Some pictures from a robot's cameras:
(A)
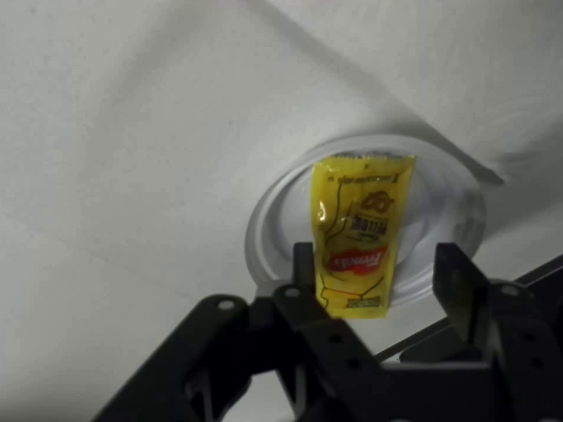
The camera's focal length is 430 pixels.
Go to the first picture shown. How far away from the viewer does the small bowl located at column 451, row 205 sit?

Somewhere near 0.176 m.

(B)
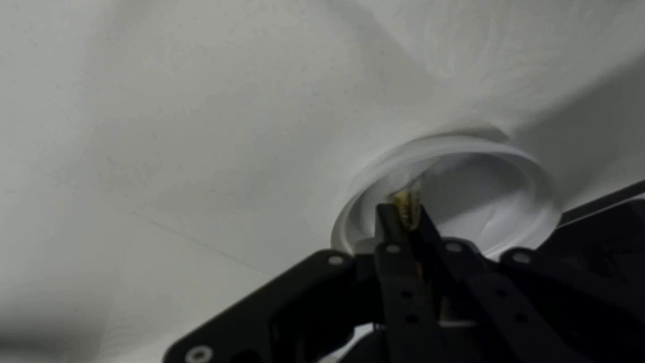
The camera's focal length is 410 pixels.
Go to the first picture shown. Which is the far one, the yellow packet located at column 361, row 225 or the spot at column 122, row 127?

The more distant is the yellow packet located at column 361, row 225.

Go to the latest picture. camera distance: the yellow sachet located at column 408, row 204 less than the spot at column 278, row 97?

No.

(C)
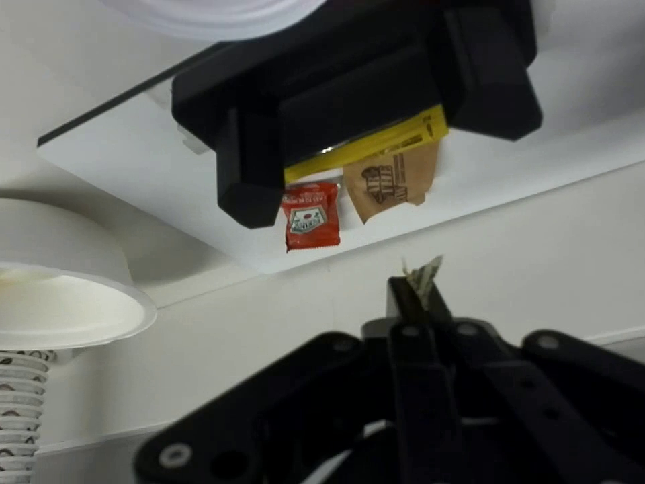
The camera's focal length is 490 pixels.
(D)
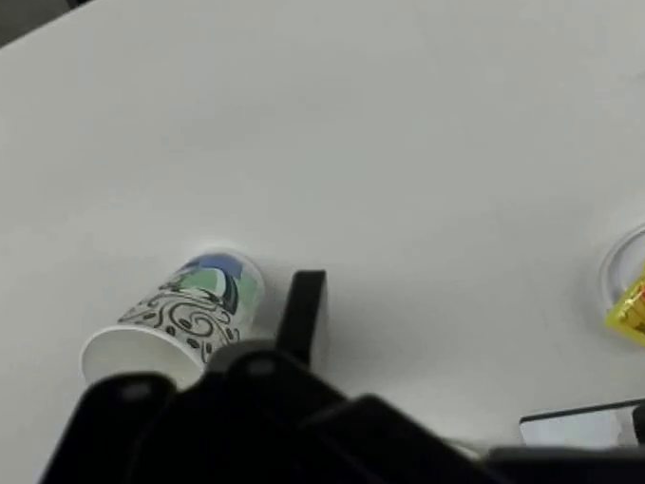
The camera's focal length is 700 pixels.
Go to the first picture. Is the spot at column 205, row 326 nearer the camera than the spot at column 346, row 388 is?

No.

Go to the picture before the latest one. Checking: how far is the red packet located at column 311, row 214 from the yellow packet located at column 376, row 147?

Looks like 0.062 m.

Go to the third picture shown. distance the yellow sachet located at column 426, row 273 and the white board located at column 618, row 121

The distance is about 0.165 m.

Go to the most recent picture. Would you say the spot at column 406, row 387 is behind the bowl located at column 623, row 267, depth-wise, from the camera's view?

Yes.

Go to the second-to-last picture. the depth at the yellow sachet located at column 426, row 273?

The camera is 0.163 m from the yellow sachet located at column 426, row 273.

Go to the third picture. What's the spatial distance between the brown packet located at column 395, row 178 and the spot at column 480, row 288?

Straight line: 0.105 m.

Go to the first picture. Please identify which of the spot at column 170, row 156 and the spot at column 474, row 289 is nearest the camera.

Going with the spot at column 474, row 289.

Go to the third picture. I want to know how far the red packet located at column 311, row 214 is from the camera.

Close to 0.279 m.

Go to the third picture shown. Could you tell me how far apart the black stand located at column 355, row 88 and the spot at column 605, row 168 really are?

approx 0.189 m

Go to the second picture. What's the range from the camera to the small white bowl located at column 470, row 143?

It's about 0.148 m away.

